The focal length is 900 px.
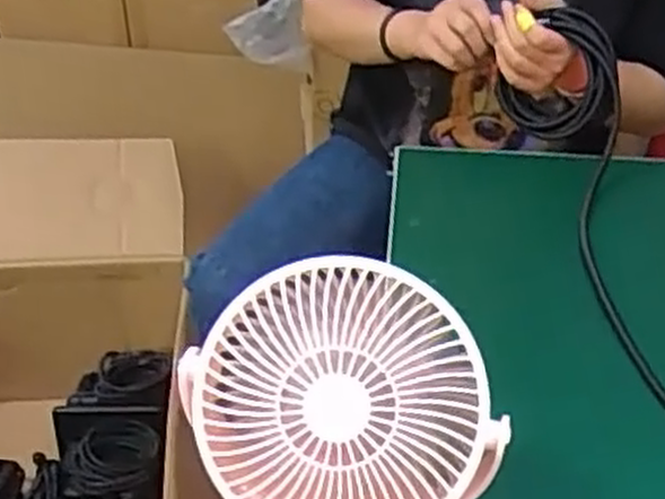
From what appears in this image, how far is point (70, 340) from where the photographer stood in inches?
60.33

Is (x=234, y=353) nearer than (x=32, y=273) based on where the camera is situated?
Yes

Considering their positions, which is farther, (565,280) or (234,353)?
(565,280)

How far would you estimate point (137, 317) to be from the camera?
151.1cm

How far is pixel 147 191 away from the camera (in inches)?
58.55

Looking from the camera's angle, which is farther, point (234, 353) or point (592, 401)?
point (592, 401)

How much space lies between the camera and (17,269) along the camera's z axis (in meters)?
1.479

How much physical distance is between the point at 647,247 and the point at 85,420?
93.7 cm

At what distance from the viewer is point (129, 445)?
1.331m

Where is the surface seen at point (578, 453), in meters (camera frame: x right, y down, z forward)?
(0.176, 0.146, 0.621)

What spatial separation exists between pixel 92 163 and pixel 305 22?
21.80 inches

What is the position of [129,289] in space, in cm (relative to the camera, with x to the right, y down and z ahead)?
(-31.8, 6.5, 148.8)

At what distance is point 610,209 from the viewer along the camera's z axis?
0.802 m

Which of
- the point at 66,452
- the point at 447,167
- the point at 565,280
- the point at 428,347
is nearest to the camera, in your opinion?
the point at 428,347

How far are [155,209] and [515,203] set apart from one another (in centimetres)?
80.4

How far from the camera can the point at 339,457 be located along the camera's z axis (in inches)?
17.91

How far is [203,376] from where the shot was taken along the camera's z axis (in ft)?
1.573

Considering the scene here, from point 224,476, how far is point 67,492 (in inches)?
36.08

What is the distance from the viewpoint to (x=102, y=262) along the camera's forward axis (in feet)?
4.819

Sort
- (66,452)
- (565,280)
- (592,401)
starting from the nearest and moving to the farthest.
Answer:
(592,401) → (565,280) → (66,452)

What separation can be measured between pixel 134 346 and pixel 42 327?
0.145 meters

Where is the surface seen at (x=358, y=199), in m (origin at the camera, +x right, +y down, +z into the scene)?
(0.034, -0.061, 1.103)

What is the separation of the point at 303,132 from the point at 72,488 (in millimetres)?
769
